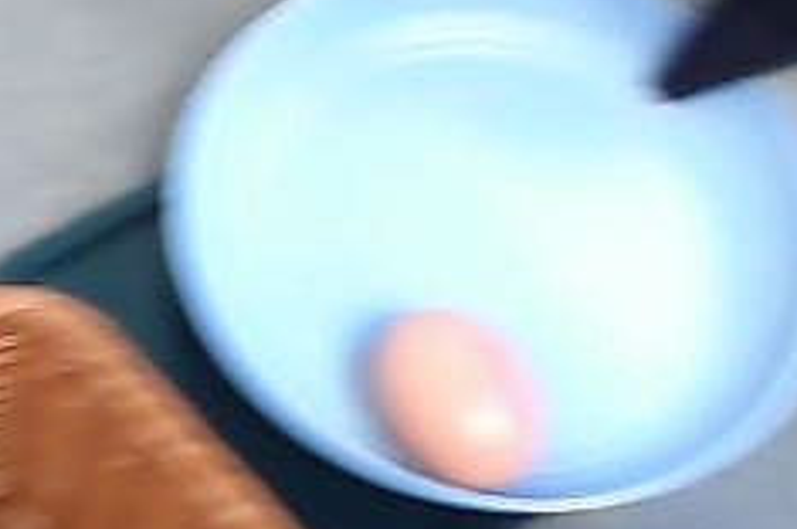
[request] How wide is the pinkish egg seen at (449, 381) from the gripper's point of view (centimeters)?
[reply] 4.3 cm
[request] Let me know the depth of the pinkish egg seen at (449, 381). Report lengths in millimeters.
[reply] 453 mm
